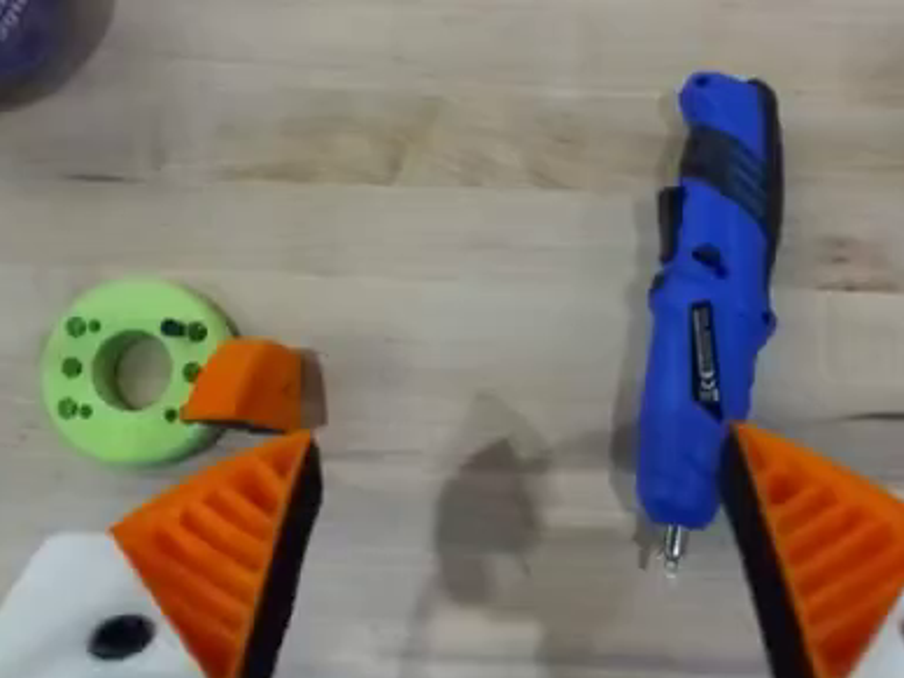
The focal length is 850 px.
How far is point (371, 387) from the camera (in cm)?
40.6
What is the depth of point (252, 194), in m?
0.418
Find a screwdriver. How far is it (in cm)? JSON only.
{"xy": [707, 290], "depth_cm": 36.2}
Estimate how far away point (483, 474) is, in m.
0.399
